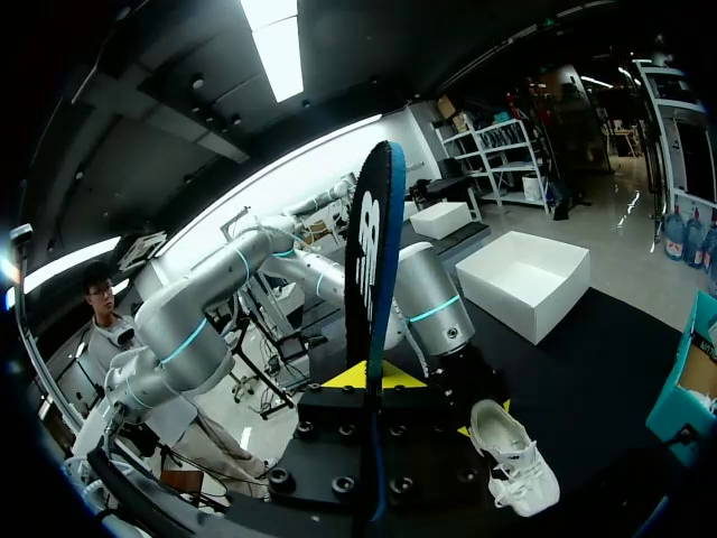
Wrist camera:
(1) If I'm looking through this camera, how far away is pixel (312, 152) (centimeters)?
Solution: Pixel (312, 152) sits about 413.3 cm away.
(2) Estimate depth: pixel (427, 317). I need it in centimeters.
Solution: Around 36.9 cm.
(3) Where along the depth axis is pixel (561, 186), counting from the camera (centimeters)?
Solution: Maybe 231.9 cm.
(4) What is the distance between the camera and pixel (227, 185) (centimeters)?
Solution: Around 390.2 cm.
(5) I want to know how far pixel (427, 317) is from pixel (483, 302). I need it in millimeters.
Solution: Straight line: 436 mm.
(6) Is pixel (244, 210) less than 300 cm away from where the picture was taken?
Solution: yes
